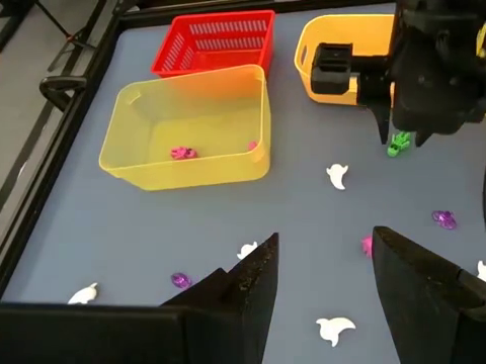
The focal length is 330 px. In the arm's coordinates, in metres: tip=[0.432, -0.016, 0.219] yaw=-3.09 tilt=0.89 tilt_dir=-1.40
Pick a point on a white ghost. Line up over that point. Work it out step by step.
White ghost: at (338, 176)
Where the gripper would land: (335, 328)
Offset right in the image ≈ 0.015 m
Offset up in the image ≈ 0.154 m
Image right, in the arm's axes = (cos(yaw), sin(yaw)) = (cos(-3.09), sin(-3.09)) = (-0.999, -0.052)
Image up, in the arm's axes = (-sin(yaw), cos(yaw)) = (0.052, -0.999)
Move = offset right · image right + offset up · image up = 0.015 · (-0.999, -0.052) + 0.154 · (0.052, -0.999) = (-0.007, -0.155) m
Target = tip + move = (0.432, -0.016) + (-0.007, -0.155) = (0.425, -0.171) m
Distance to move = √((-0.007)² + (-0.155)²) = 0.155 m
Lined up already (within 0.02 m)? 0.155 ≥ 0.02, so no
